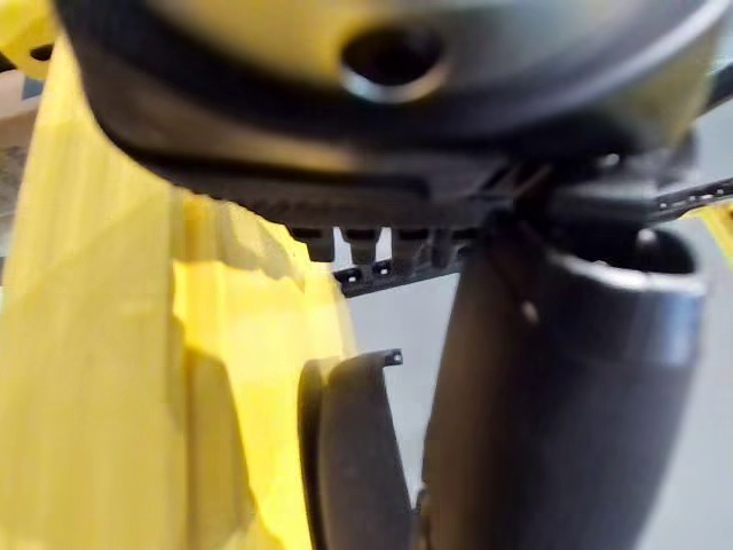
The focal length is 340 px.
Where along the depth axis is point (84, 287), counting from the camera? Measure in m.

0.077 m.

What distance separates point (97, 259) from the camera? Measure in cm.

8.0 cm.

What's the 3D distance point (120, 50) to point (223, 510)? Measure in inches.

3.6 in.

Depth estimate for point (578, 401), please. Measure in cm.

4.3 cm.

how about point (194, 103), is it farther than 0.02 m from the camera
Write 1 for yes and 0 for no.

1

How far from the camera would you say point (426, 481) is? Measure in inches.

2.7 in.

